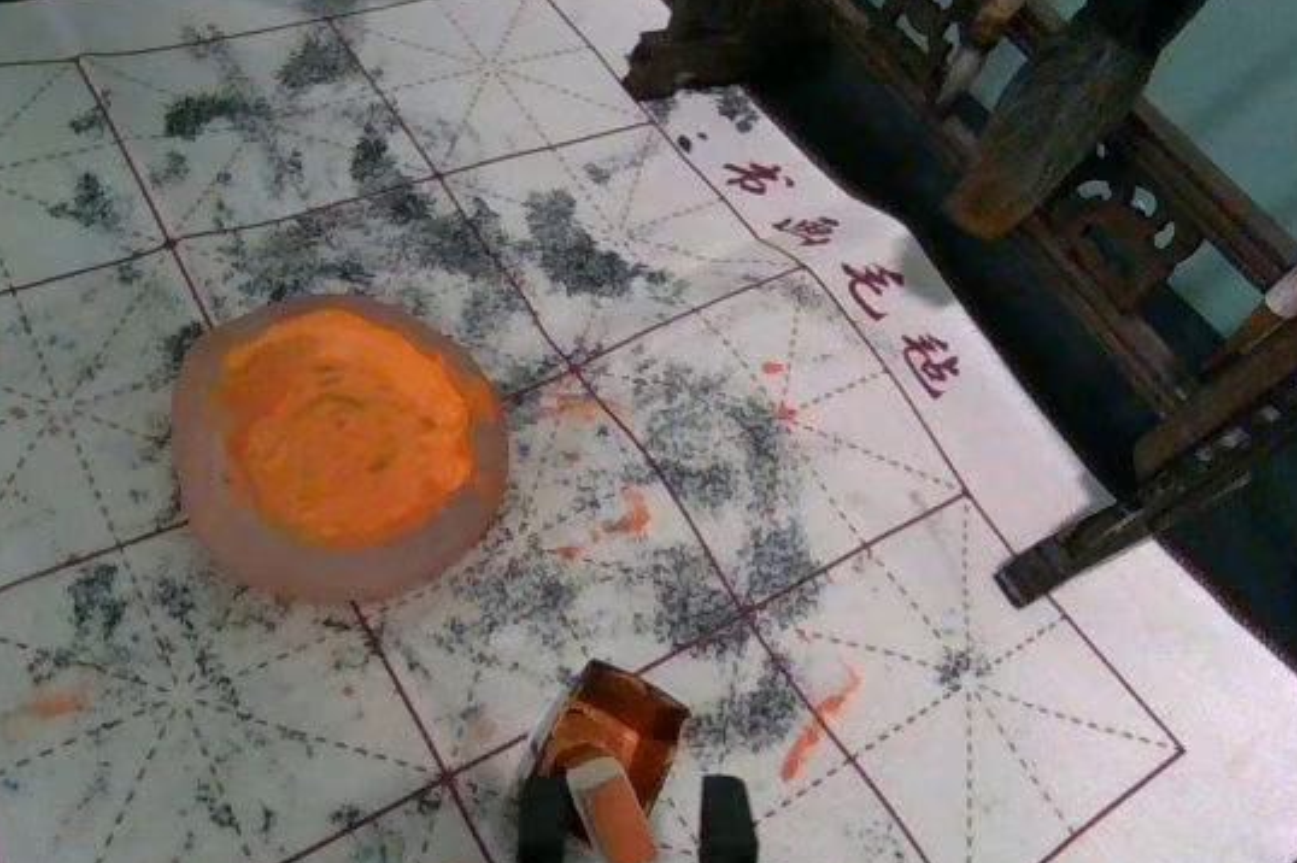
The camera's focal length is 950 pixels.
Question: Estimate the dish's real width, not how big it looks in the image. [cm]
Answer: about 9.3 cm

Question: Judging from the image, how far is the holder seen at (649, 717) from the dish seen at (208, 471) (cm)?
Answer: about 13.8 cm

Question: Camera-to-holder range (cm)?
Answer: about 21.1 cm

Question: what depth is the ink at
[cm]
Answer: about 27.3 cm

